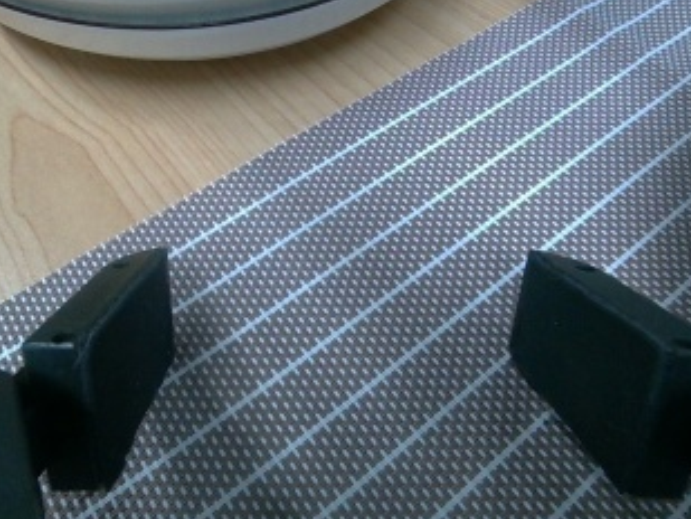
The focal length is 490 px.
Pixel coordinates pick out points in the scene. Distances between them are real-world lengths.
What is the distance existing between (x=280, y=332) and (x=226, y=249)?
0.080 feet

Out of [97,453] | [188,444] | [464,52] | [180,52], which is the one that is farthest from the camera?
[464,52]

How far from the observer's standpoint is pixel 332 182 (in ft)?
0.41

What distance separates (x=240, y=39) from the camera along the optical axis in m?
0.11

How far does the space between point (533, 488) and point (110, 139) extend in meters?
0.13

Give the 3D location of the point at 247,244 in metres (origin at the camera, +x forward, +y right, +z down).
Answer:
(0.114, -0.024, -0.003)

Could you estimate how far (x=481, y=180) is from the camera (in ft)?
0.42

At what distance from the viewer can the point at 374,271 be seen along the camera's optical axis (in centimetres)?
11.4

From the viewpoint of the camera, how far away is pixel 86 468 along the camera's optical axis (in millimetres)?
60

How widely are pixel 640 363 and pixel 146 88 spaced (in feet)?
0.44

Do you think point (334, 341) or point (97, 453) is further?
point (334, 341)

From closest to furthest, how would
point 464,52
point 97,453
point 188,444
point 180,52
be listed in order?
point 97,453
point 188,444
point 180,52
point 464,52

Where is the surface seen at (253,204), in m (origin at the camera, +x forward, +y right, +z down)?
(0.120, -0.023, -0.014)

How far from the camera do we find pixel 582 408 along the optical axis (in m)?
0.08

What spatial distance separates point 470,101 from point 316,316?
0.08 meters

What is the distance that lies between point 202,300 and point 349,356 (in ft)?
0.12

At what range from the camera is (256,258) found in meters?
0.11

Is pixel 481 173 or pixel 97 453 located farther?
pixel 481 173

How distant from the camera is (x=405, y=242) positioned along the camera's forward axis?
4.66 inches

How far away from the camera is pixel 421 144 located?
134 mm

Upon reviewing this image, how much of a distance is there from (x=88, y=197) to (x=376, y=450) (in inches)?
3.60

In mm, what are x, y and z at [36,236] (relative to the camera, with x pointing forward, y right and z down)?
(111, -75, -6)

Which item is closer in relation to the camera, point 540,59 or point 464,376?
point 464,376
